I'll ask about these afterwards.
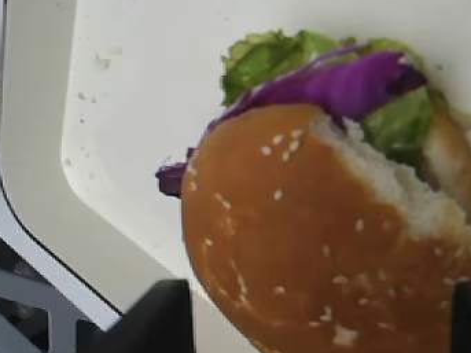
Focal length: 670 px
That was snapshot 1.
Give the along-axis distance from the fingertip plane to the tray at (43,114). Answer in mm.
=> about 172 millimeters
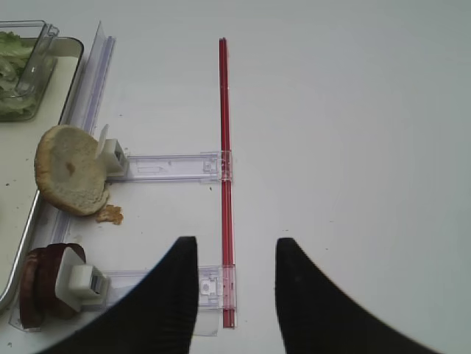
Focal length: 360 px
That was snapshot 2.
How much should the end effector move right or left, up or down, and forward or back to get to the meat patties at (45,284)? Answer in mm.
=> left 145 millimeters; down 111 millimeters; forward 126 millimeters
